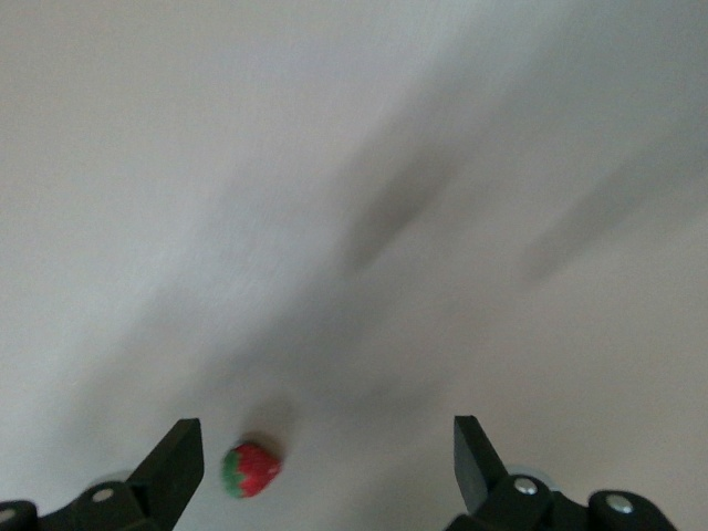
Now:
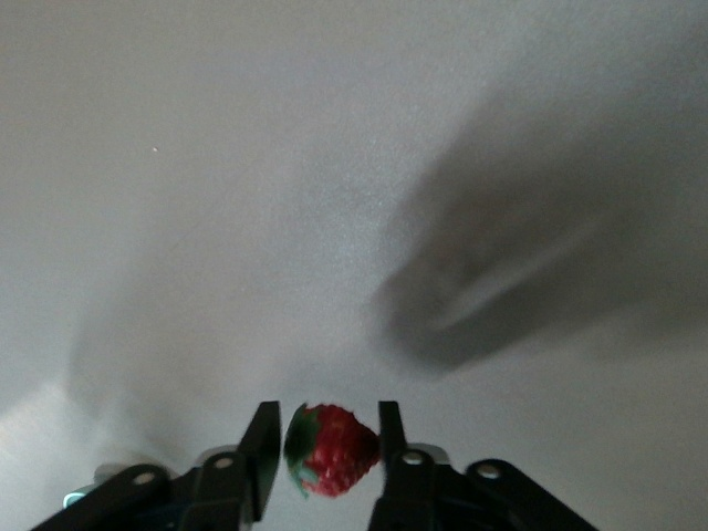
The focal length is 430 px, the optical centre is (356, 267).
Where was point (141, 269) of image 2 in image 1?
[53, 446]
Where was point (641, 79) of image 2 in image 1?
[340, 375]
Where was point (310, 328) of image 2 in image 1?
hidden
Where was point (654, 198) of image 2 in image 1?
[356, 419]
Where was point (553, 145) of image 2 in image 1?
[310, 396]
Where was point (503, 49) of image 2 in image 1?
[281, 358]
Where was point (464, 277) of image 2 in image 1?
[277, 450]
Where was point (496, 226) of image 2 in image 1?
[289, 427]
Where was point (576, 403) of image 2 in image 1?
[344, 508]
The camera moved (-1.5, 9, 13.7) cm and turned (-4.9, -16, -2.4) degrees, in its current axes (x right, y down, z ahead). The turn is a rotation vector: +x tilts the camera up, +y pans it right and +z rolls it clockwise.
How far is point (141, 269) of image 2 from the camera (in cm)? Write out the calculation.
In image 1: (53, 446)
Lens distortion: small
Without the rotation = (53, 446) rotated by (4.9, 16, 2.4) degrees = (207, 375)
Parallax in y = 375 - 269 = 106 px
Pixels from centre = 375 - 267 = 108 px
Depth = (focal length · move down - pixels from centre · move ahead) / parallax = (430 · 9 - 108 · 13.7) / 106 = (3870 - 1479.6) / 106 = 2390.4 / 106 = 22.6 cm
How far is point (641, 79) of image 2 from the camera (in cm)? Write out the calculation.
In image 1: (340, 375)
Lens distortion: small
Without the rotation = (340, 375) rotated by (4.9, 16, 2.4) degrees = (458, 341)
Parallax in y = 341 - 79 = 262 px
Pixels from centre = 341 - 267 = 74 px
Depth = (focal length · move down - pixels from centre · move ahead) / parallax = (430 · 9 - 74 · 13.7) / 262 = (3870 - 1013.8) / 262 = 2856.2 / 262 = 10.9 cm
